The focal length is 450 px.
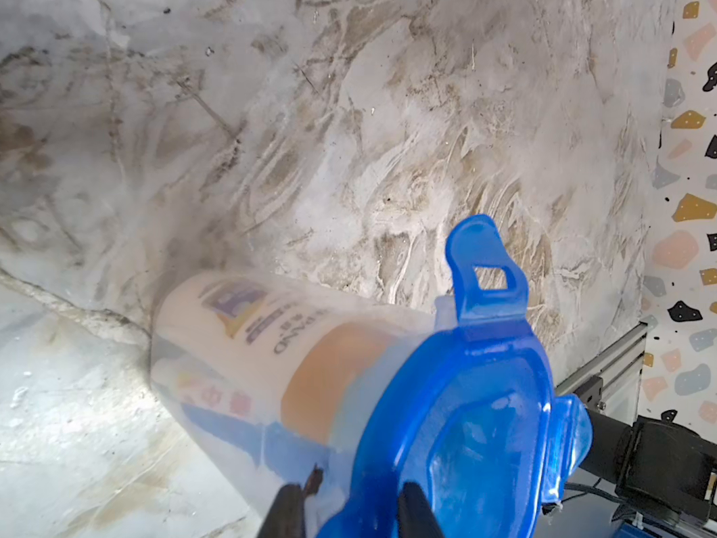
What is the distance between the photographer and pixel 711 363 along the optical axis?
70.0 centimetres

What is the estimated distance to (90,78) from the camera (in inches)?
6.63

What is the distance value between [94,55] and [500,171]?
0.297 meters

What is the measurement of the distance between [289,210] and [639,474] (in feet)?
1.426

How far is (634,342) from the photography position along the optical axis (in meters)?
0.699

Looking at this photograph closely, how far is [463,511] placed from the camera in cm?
12.8

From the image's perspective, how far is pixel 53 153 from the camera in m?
0.165

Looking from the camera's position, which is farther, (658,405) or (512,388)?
(658,405)

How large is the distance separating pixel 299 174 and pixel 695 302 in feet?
2.368

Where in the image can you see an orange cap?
(340,378)

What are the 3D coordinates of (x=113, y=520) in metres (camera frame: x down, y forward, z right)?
(0.102, 0.203, -0.107)

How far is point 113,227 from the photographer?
183mm

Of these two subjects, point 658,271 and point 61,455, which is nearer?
point 61,455

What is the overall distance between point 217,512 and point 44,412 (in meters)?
0.103

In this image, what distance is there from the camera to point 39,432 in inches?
7.00

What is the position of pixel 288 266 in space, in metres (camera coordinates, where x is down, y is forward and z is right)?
(-0.001, 0.244, -0.038)

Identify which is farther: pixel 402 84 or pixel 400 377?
pixel 402 84

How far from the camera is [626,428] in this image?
49.4 centimetres
